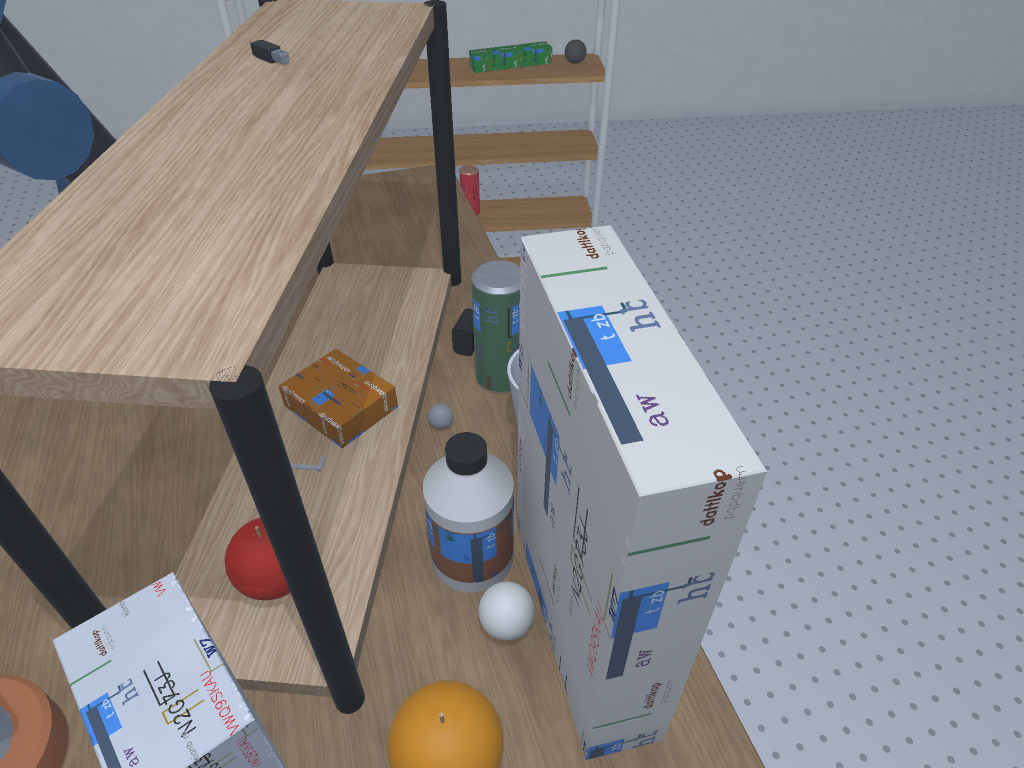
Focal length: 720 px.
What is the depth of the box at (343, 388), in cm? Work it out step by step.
Real span ~ 7.7 cm
Edge pixels: (315, 427), (360, 365)
Span in the image = sqrt((360 - 315)**2 + (427 - 365)**2) = 77 px
Distance = focal length * real span / span in the image = 720 * 7.7 / 77 = 72.0 cm
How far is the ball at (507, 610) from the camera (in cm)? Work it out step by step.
Real span ~ 4.1 cm
Edge pixels: (507, 582), (507, 639)
Span in the image = 639 - 582 = 57 px
Distance = focal length * real span / span in the image = 720 * 4.1 / 57 = 51.8 cm
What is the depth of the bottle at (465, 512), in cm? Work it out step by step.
Real span ~ 6.5 cm
Edge pixels: (426, 512), (513, 512)
Span in the image = 513 - 426 = 87 px
Distance = focal length * real span / span in the image = 720 * 6.5 / 87 = 53.8 cm
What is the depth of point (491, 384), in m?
0.743
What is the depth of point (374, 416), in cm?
69.0
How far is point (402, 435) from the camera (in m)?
0.687
